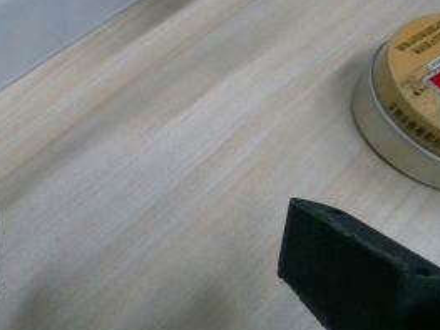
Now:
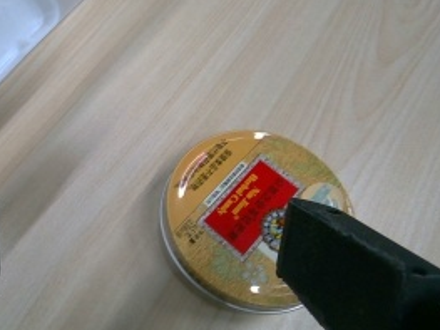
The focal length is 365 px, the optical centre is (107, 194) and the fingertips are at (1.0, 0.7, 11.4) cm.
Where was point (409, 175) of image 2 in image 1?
out of view
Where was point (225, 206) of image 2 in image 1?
out of view
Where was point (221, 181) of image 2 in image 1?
out of view
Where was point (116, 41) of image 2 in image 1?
out of view
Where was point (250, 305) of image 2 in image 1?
out of view
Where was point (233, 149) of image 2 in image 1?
out of view
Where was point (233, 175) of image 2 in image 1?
out of view
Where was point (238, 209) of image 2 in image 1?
out of view
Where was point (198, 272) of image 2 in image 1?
[425, 118]
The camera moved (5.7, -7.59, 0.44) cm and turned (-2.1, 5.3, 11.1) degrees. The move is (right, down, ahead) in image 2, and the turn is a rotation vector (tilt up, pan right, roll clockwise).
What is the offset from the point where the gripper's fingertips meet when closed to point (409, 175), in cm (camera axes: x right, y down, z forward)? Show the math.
Match in image 1: out of view, so can't triangulate
Estimated depth ≈ 16.8 cm
Right of the camera ≈ 14.1 cm
Down from the camera ≈ -0.9 cm
Offset = (right, down, depth) - fingertips = (14.1, -0.9, 16.8) - (1.0, 0.7, 11.4) = (13.1, -1.6, 5.4) cm
Between the fingers? no
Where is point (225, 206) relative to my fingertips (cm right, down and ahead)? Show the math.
Match in image 1: out of view, so can't triangulate
Estimated depth ≈ 13.4 cm
Right of the camera = (x - centre x) × depth / focal length = (225 - 107) × 13.4 / 365 = 4.3 cm
Down from the camera = (y - centre y) × depth / focal length = (206 - 194) × 13.4 / 365 = 0.4 cm
Offset = (right, down, depth) - fingertips = (4.3, 0.4, 13.4) - (1.0, 0.7, 11.4) = (3.3, -0.3, 2.0) cm
Between the fingers? no
